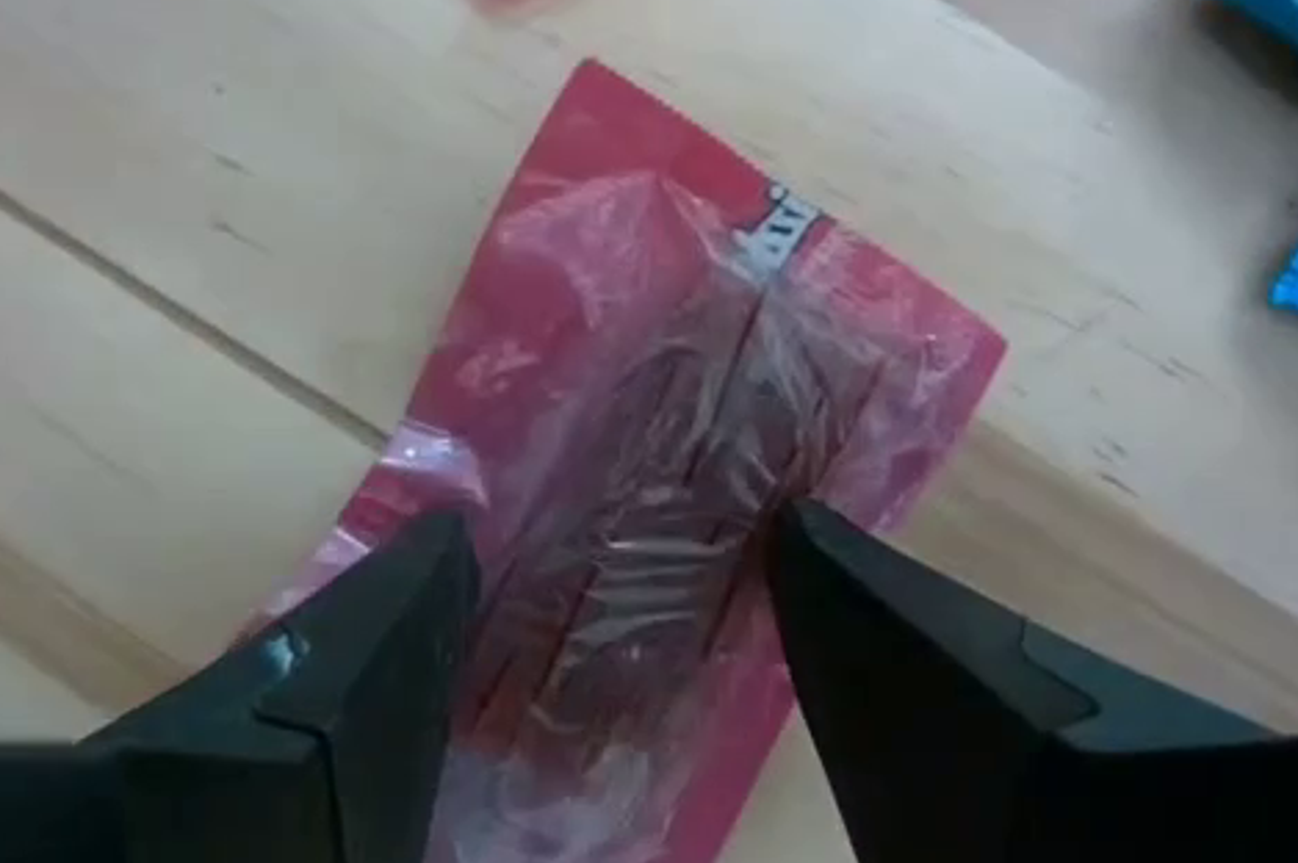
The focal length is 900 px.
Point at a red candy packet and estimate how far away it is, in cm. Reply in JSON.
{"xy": [698, 366], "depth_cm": 9.6}
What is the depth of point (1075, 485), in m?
0.099
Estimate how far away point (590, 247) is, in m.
0.096
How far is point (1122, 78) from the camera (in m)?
0.101
